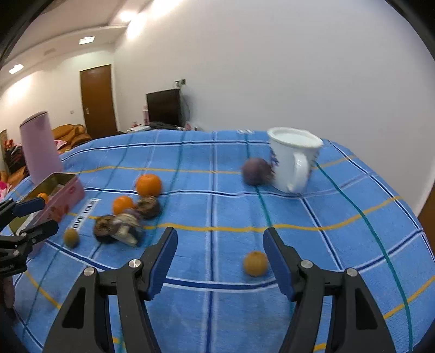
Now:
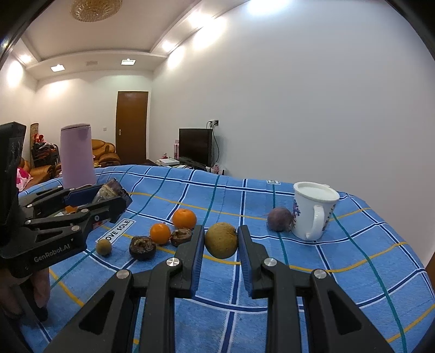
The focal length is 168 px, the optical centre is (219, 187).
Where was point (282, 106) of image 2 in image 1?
[252, 58]
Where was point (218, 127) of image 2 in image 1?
[186, 86]
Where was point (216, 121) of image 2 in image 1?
[183, 80]
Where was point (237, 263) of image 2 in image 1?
[211, 229]
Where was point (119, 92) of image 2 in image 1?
[81, 72]
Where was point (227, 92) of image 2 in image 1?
[192, 50]
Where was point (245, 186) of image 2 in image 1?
[214, 139]
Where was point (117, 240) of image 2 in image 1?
[83, 225]
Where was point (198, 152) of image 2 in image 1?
[169, 115]
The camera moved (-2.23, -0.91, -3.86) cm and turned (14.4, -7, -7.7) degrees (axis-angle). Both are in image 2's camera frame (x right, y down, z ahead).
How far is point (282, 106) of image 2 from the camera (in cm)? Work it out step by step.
In image 1: (252, 58)
Lens distortion: too large to triangulate
Depth ≈ 120.1 cm
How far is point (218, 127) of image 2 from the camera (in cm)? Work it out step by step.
In image 1: (186, 86)
Lens distortion: too large to triangulate
Depth ≈ 185.9 cm
